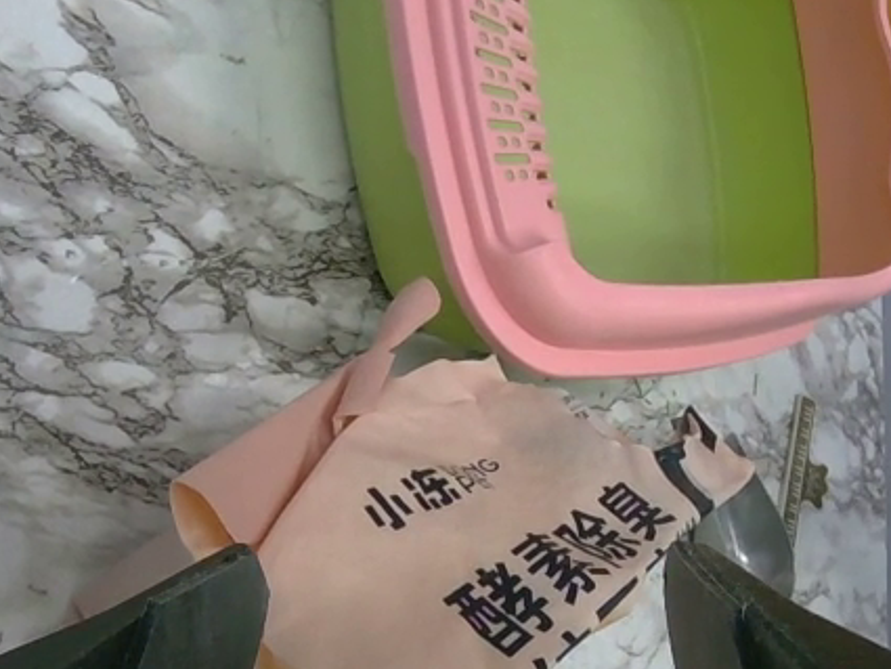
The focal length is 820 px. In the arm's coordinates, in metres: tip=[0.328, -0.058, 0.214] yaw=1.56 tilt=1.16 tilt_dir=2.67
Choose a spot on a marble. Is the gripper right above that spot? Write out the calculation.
Marble: pixel (97, 246)
Going straight down, the gripper lands at: (323, 555)
Gap right in the picture ≈ 0.005 m, after correcting for the viewing angle (in raw pixels, the point is left of the landing spot)
Gap up in the picture ≈ 0.108 m
Picture right, in the arm's axes = (cos(yaw), sin(yaw)) = (cos(1.56), sin(1.56)) = (0.011, 1.000)
Picture up, in the arm's axes = (-sin(yaw), cos(yaw)) = (-1.000, 0.011)
Move = gap right × picture right + gap up × picture up = 0.005 × (0.011, 1.000) + 0.108 × (-1.000, 0.011) = (-0.108, 0.006) m
Target = tip + move = (0.328, -0.058) + (-0.108, 0.006) = (0.220, -0.052) m
Distance to move = √((-0.108)² + 0.006²) = 0.108 m
Lined up (within 0.02 m)? 0.108 ≥ 0.02, so no
